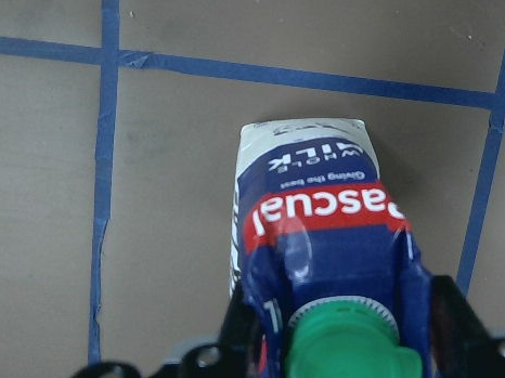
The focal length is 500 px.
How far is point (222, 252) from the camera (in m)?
0.322
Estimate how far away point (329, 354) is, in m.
0.127
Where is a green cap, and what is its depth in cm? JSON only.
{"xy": [341, 341], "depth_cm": 12.7}
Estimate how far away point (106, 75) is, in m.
0.294
